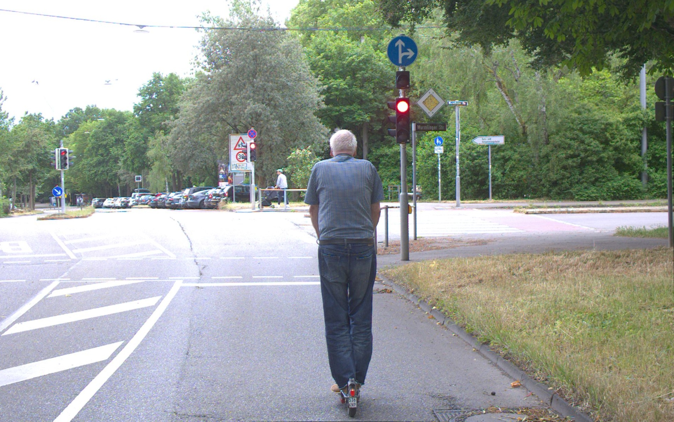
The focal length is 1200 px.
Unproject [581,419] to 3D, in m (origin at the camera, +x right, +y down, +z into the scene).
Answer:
(1.57, 1.34, 7.67)

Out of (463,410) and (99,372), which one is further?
(99,372)

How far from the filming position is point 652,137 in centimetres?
5396

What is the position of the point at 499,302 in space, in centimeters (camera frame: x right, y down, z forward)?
(179, 103, 1310)

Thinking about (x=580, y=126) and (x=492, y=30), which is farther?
(x=580, y=126)

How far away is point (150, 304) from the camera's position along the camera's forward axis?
620 inches

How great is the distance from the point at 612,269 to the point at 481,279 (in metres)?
1.71

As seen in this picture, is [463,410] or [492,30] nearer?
[463,410]

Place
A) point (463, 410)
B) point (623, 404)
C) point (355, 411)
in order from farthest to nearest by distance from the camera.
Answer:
point (463, 410), point (355, 411), point (623, 404)

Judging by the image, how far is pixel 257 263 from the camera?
23.7 m

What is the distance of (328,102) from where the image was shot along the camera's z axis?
2460 inches

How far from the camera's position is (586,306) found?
37.9ft

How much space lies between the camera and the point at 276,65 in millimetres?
61307

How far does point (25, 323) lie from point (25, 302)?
251 centimetres

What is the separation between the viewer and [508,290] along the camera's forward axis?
13542mm

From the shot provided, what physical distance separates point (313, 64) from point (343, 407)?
58622mm

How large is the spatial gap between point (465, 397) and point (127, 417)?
8.21ft

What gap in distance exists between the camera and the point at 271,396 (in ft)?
29.2

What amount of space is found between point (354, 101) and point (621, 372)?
6483 centimetres

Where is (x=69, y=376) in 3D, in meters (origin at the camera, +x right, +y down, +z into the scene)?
(-2.15, 1.36, 9.76)

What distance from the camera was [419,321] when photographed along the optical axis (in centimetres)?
1381

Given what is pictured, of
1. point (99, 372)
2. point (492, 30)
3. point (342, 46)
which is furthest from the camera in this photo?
point (342, 46)

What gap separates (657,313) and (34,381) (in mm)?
5474
